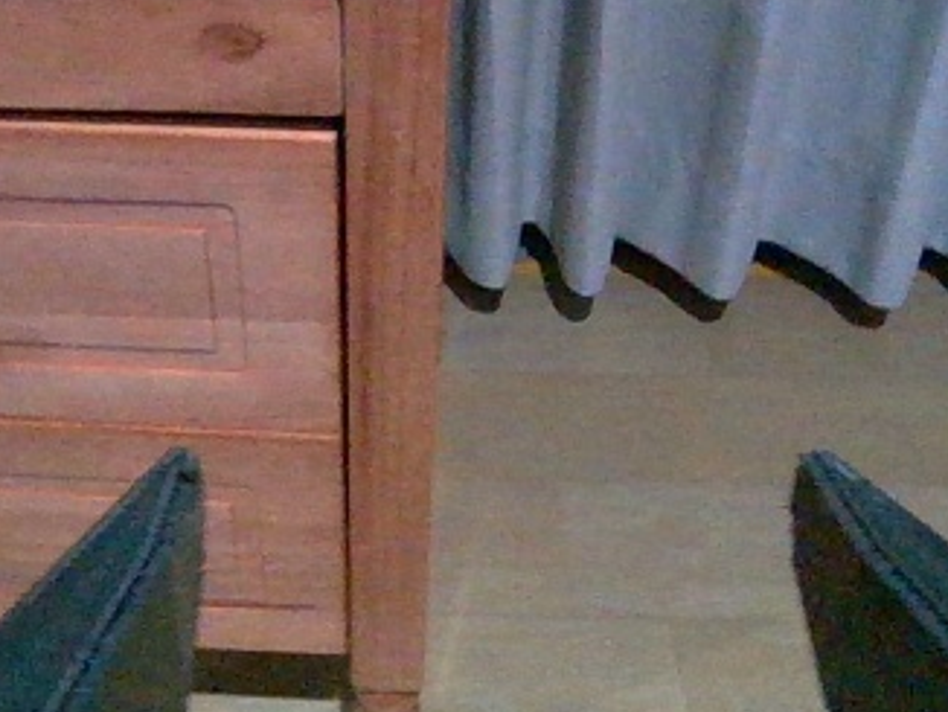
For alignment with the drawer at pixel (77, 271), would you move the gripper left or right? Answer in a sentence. Relative to my fingers, the drawer at pixel (77, 271) is on my left.
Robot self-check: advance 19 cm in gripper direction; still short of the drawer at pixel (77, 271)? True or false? True
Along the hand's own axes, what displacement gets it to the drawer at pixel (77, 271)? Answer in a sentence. It's 14.0 cm left, 18.1 cm down and 32.7 cm forward in the gripper's frame.
